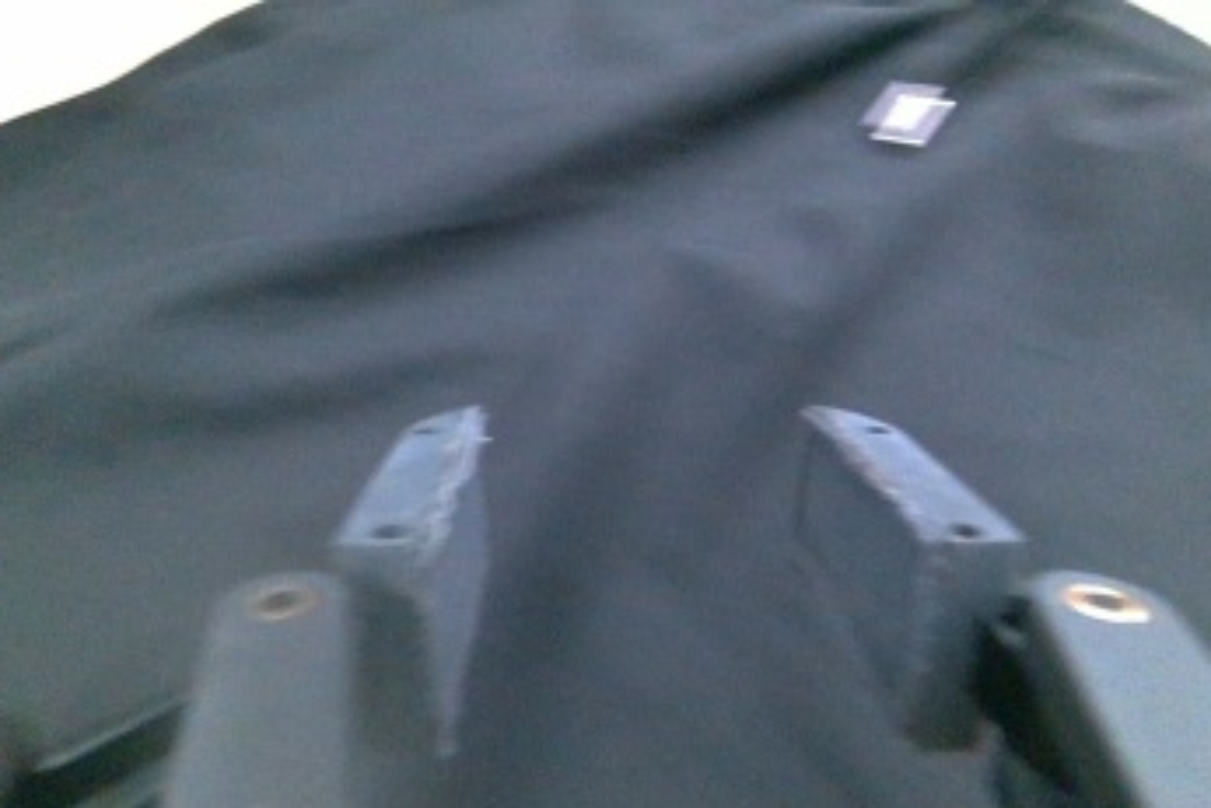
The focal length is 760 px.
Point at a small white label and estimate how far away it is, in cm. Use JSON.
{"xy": [904, 110], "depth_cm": 27.6}
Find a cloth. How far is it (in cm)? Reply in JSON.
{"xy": [278, 229], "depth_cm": 24.1}
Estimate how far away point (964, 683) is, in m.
0.074
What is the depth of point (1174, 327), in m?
0.223
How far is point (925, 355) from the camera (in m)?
0.218
